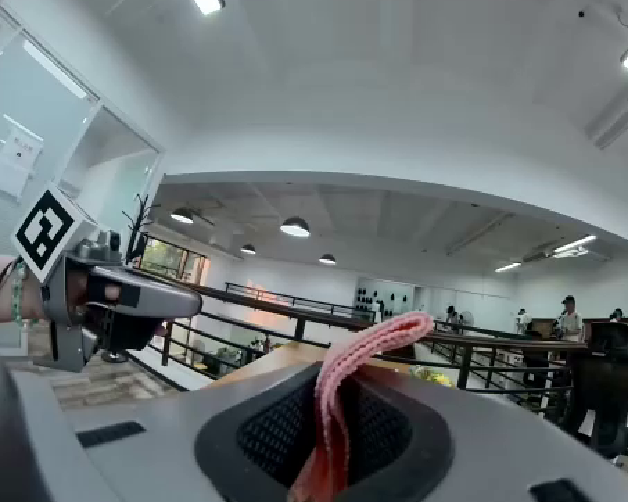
Verify: the point at 483,178 has smaller depth from the camera than the point at 294,139. Return JSON. -> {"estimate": true}
The point at 307,151 — depth? [meters] Return JSON. -> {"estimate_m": 1.81}
Please verify whether the lens is less than 4 m from the point at 265,179. Return JSON. -> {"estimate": true}
Check whether the point at 460,190 lies at a greater depth than the point at 462,93. Return JSON. -> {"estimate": false}
How far off is the point at 283,157 from whoever took this picture? [meters] Return JSON. -> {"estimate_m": 1.85}
need distance the point at 307,151 to the point at 483,178
[meters] Return JSON. -> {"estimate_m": 1.52}
